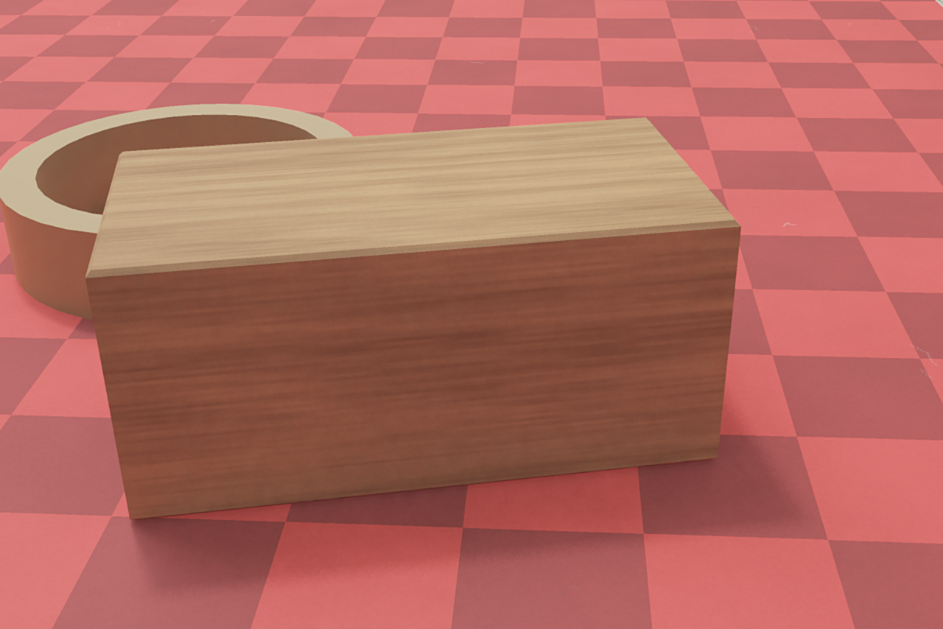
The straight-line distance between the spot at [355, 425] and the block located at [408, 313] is 25 mm.
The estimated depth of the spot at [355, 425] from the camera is 222 mm.
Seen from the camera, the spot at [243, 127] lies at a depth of 357 mm.
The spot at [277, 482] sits 226 mm from the camera.
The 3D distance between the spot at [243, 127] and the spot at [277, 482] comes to 161 mm.
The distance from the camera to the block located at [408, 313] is 213 mm.
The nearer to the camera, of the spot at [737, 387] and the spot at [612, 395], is the spot at [612, 395].
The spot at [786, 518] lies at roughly 224 mm from the camera.
